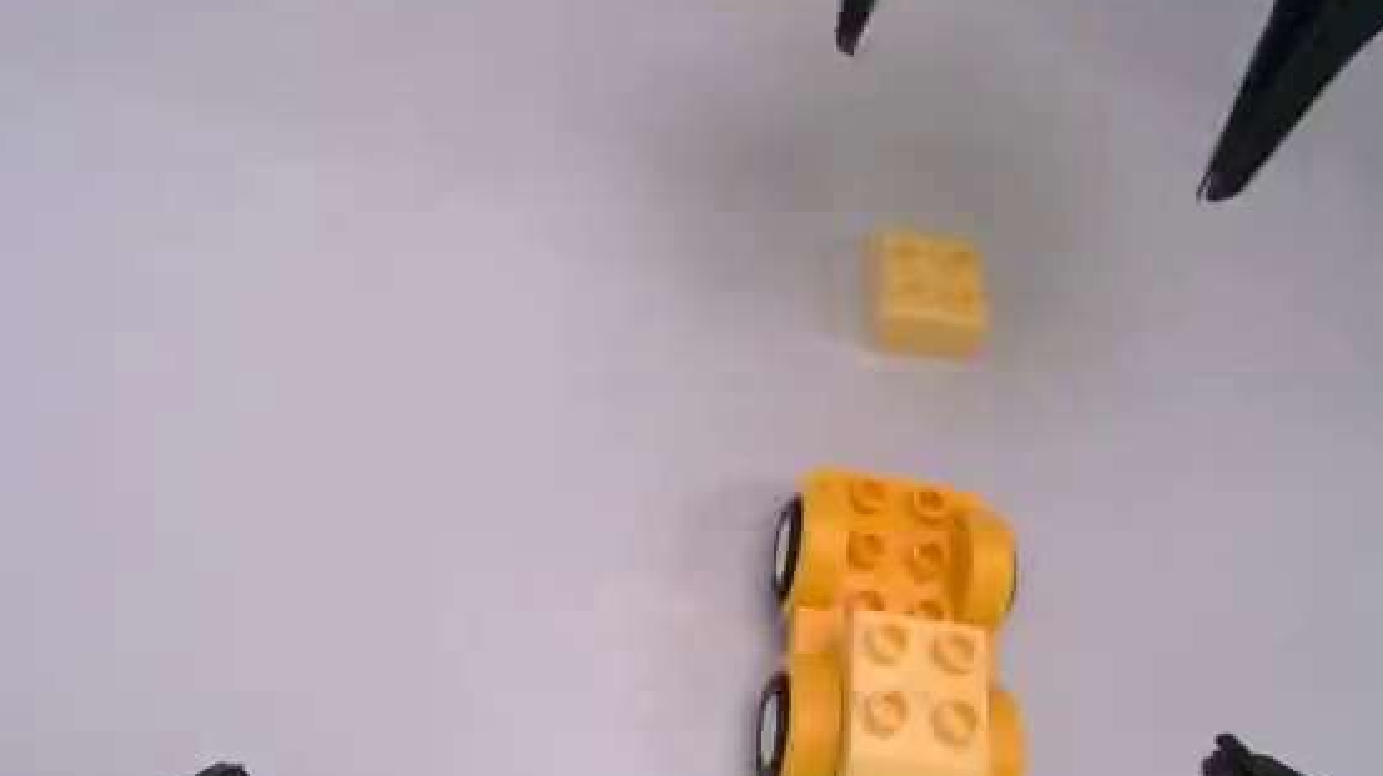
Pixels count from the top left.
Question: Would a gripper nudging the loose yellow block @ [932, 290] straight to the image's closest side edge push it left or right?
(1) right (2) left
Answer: 1

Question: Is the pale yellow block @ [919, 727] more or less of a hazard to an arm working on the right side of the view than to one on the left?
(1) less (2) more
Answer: 2

